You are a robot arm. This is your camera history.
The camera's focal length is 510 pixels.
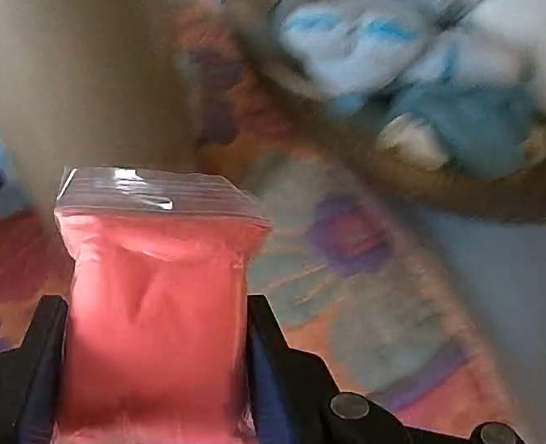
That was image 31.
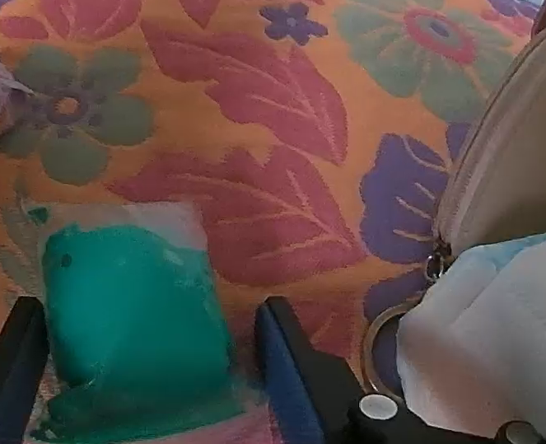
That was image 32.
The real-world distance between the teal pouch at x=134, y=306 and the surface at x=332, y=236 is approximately 7cm.
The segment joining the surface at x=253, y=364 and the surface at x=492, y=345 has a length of 6cm.
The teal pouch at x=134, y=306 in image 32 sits 10cm from the camera.
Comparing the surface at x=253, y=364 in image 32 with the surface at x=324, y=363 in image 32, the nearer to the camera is the surface at x=324, y=363 in image 32.
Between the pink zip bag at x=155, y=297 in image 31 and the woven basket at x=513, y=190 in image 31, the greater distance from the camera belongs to the woven basket.
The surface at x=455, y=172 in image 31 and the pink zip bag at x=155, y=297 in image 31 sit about 15cm from each other.
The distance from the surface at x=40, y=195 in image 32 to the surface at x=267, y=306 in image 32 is 8cm.
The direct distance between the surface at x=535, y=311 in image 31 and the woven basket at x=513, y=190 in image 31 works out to 6cm.
